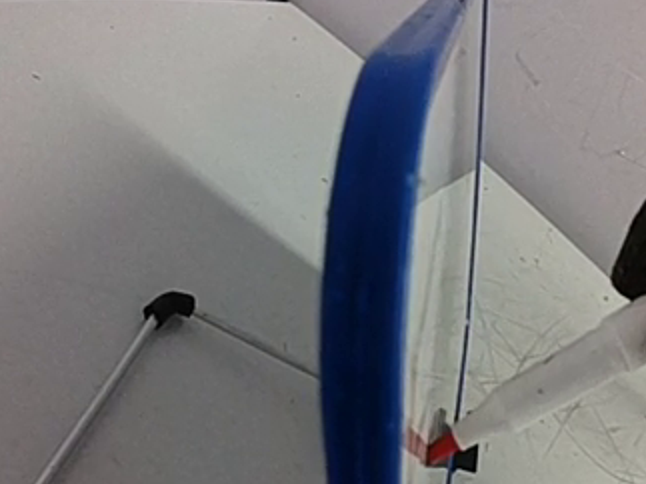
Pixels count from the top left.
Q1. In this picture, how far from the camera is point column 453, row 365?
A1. 40.9 centimeters

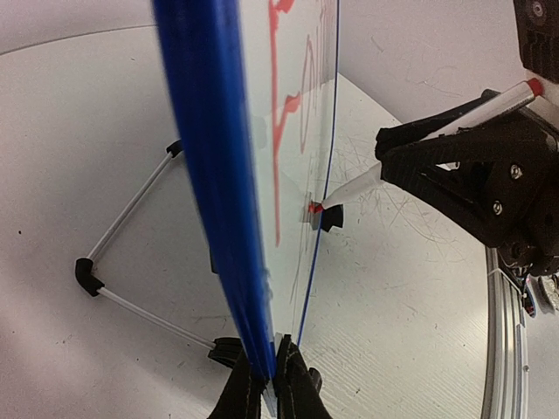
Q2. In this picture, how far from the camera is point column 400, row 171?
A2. 12.8 centimeters

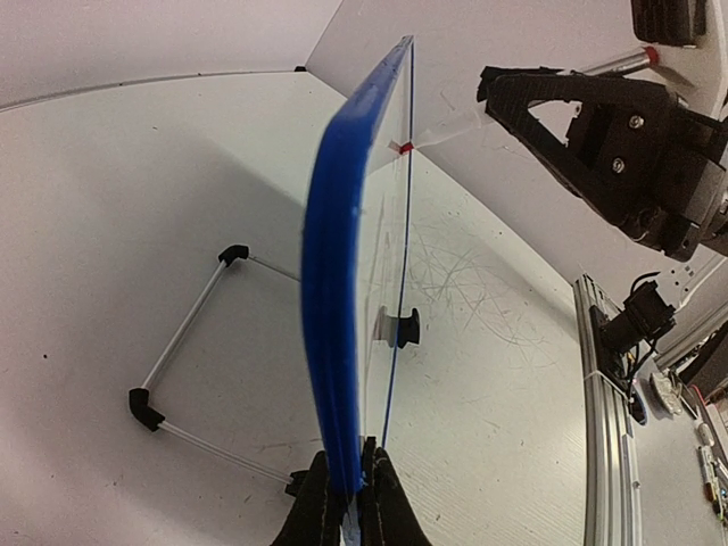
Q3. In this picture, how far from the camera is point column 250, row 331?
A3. 26.2 centimeters

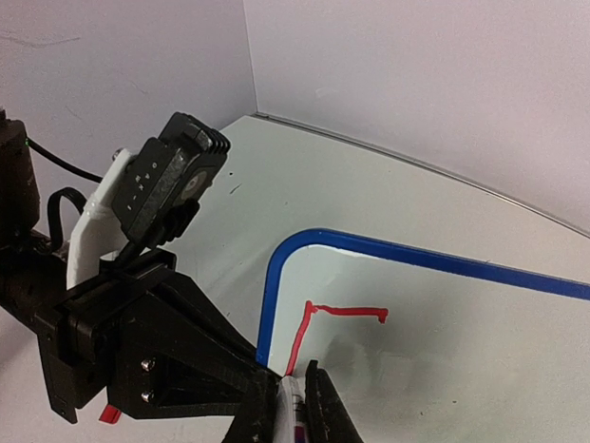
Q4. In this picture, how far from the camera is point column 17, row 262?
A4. 13.7 centimeters

